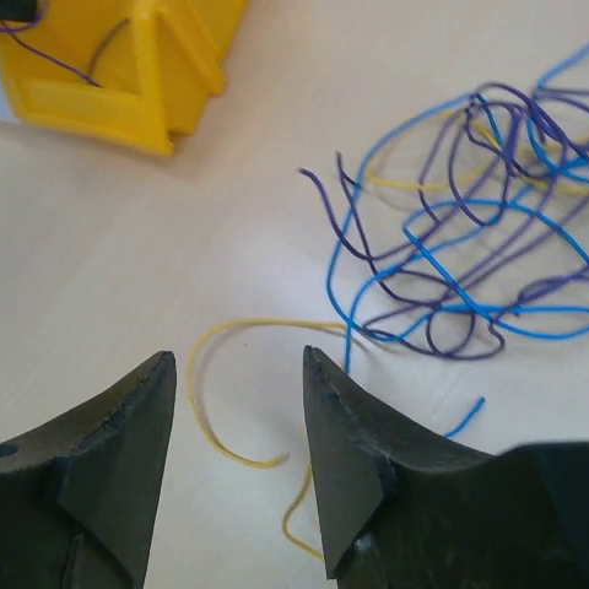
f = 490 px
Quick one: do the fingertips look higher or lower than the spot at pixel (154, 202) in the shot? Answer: Lower.
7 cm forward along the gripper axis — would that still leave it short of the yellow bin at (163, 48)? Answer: Yes.
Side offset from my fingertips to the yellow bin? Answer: 3.9 cm left.
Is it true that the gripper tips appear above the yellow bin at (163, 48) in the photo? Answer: No.
